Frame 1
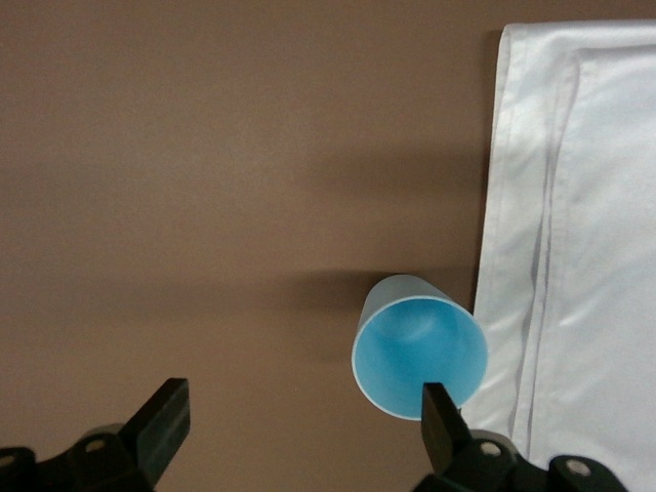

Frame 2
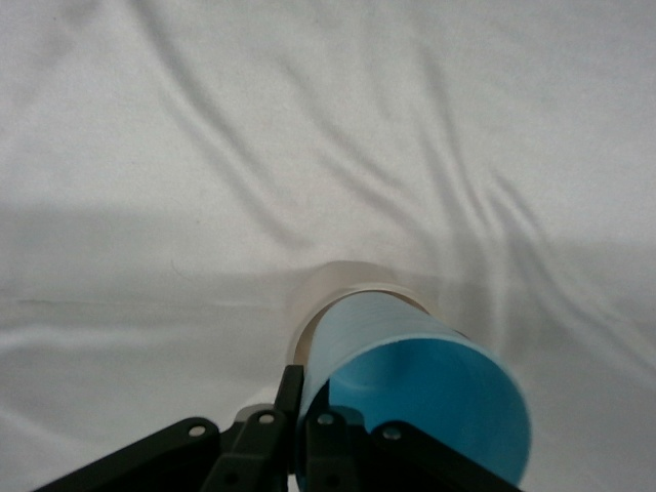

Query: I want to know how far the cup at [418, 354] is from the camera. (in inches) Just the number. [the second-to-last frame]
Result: 11.5
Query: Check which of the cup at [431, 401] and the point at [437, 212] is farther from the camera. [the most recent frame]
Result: point at [437, 212]
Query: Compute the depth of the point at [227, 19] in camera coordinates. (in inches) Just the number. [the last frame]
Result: 10.3
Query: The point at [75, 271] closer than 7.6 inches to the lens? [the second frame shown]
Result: no
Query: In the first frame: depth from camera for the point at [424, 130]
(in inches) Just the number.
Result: 10.9
